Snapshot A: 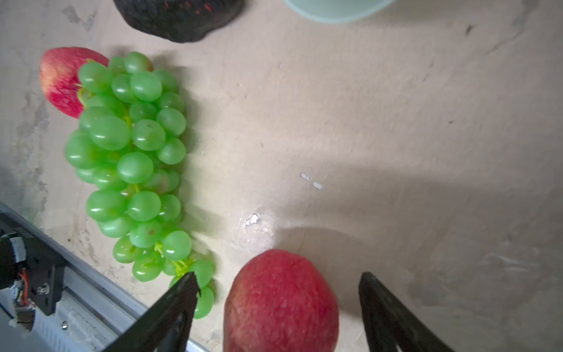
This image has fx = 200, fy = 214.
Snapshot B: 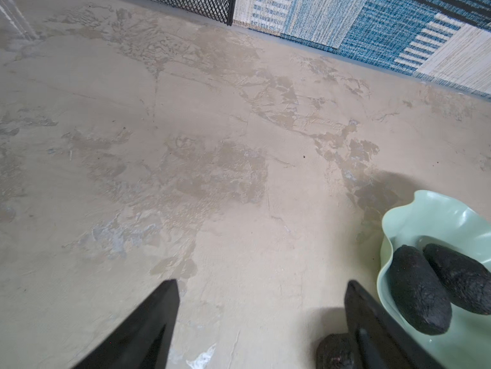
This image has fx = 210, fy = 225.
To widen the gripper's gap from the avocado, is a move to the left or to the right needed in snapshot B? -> Left
